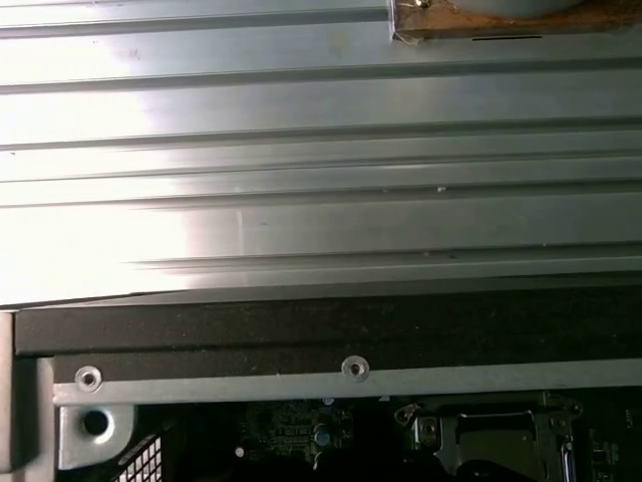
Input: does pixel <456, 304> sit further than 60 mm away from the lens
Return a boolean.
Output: True
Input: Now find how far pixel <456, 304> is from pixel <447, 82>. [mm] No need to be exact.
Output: 222 mm
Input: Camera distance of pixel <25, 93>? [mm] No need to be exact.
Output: 257 mm
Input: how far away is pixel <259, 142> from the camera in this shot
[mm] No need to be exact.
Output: 255 mm
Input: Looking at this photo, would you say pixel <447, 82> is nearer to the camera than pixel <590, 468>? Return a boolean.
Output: False
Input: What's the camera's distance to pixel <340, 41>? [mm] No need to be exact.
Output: 255 mm
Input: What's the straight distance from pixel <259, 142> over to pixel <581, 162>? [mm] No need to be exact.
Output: 206 mm
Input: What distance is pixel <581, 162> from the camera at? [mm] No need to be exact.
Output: 253 mm
